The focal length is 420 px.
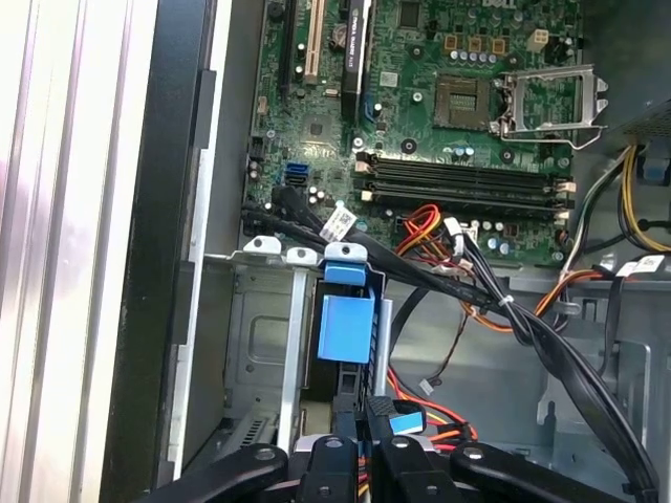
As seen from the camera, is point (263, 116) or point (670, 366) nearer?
point (670, 366)

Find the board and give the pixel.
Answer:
[461, 105]

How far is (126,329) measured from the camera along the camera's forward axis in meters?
0.153

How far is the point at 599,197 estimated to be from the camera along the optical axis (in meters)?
0.308

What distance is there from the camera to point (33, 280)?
13.03 inches

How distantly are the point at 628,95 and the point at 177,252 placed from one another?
294mm

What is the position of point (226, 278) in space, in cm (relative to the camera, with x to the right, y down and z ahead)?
(-7.6, 1.6, 29.9)

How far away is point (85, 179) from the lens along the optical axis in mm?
335

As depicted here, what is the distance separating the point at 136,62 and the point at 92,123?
0.203 feet

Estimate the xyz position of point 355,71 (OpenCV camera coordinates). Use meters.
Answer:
(0.014, -0.111, 0.250)

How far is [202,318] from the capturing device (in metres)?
0.244

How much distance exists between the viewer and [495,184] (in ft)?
1.001

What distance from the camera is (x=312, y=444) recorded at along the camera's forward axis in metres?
0.114

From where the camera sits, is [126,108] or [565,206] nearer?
[565,206]

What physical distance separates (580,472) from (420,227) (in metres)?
0.200

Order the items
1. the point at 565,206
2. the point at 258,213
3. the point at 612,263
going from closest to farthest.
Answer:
the point at 258,213 → the point at 565,206 → the point at 612,263

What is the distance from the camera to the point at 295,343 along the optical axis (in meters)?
0.172

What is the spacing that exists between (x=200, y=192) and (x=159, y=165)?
18mm
